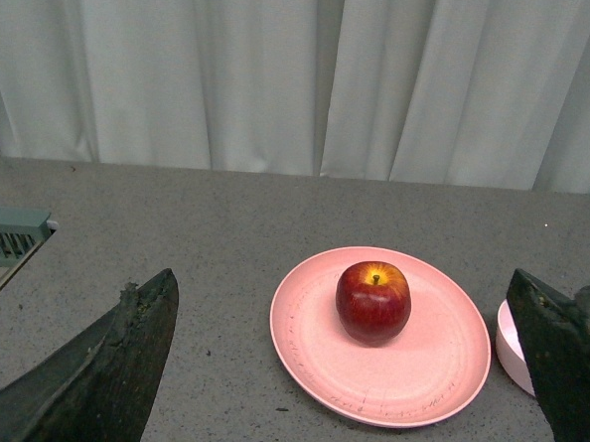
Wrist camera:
Along the horizontal axis, is the apple left of the end effector?
a: No
b: Yes
Answer:
a
Would the gripper's fingertips need to travel more than 20 in in a straight line to reach the plate near column 414, row 381?
a: No
b: Yes
Answer:
a
Which vertical direction in the frame gets the apple over to the plate near column 414, row 381?
a: down
b: up
Answer:
a
